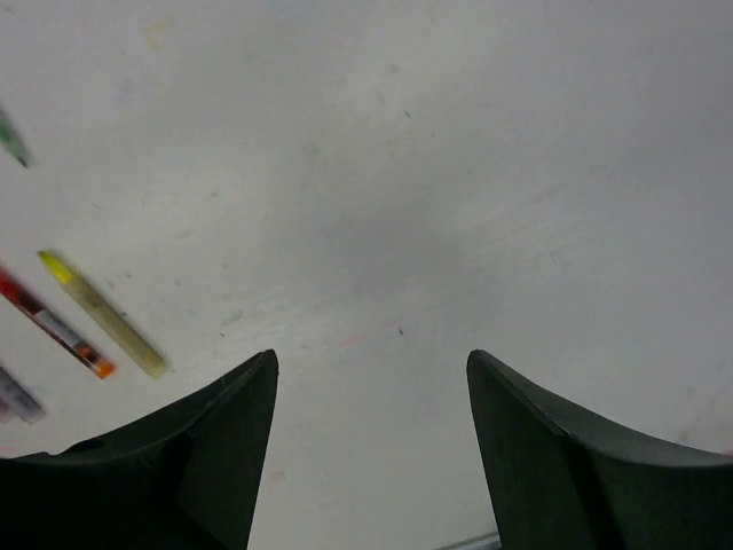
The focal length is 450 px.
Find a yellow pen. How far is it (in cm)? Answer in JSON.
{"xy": [75, 285], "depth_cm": 28.4}
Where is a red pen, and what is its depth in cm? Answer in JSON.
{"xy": [21, 298], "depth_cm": 28.4}
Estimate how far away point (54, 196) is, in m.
0.269
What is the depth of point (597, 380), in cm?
27.1
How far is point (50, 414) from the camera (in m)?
0.315
